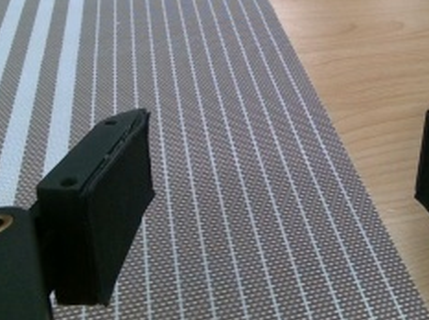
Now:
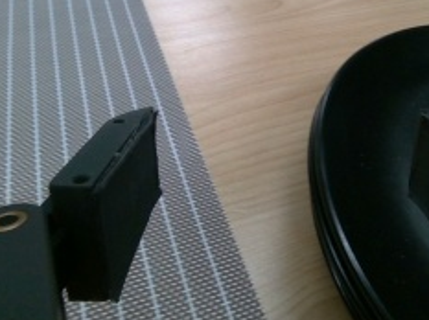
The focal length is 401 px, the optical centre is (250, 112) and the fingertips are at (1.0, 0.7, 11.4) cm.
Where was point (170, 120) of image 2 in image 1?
[317, 124]
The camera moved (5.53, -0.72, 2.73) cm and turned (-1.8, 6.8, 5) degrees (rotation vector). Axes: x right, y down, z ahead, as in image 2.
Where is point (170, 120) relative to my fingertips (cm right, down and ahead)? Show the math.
Match in image 1: (317, 124)
Lens distortion: small
Without the rotation = (317, 124) rotated by (1.8, -6.8, -5) degrees = (269, 108)
Shift in x = 269 - 170 = 99 px
Pixels from centre = 269 - 250 = 19 px
Depth = (focal length * move right - pixels from centre * move ahead) / shift = (401 * 5.53 - 19 * 2.73) / 99 = (2217.53 - 51.87) / 99 = 2165.66 / 99 = 21.9 cm
Right of the camera = (x - centre x) * depth / focal length = (170 - 250) * 21.9 / 401 = -4.4 cm
Down from the camera = (y - centre y) * depth / focal length = (120 - 112) * 21.9 / 401 = 0.4 cm
Offset = (right, down, depth) - fingertips = (-4.4, 0.4, 21.9) - (1.0, 0.7, 11.4) = (-5.4, -0.3, 10.5) cm
Between the fingers? no
